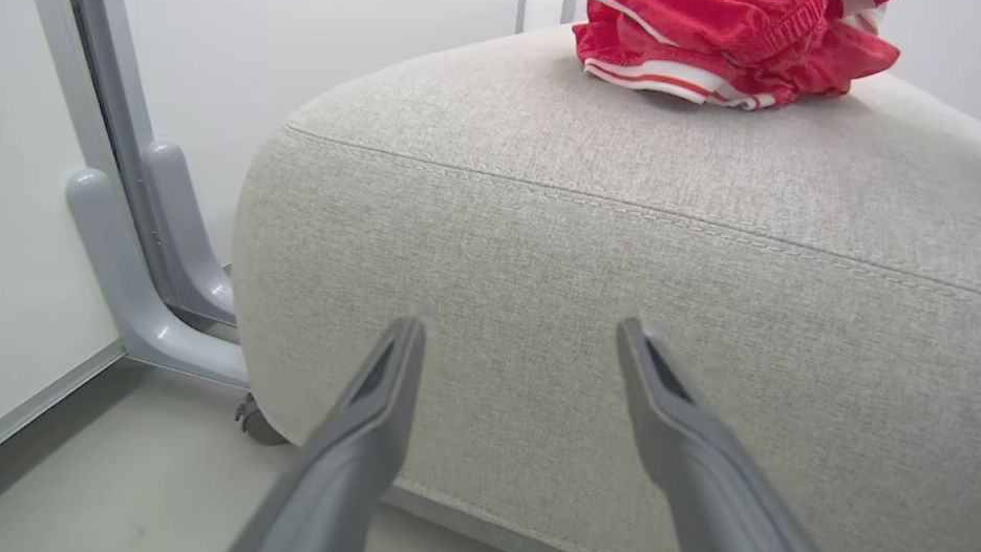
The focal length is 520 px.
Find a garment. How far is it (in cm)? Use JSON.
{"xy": [733, 17], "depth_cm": 24.7}
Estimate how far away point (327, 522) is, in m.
0.066
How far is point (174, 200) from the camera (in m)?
0.510
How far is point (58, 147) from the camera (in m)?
0.392
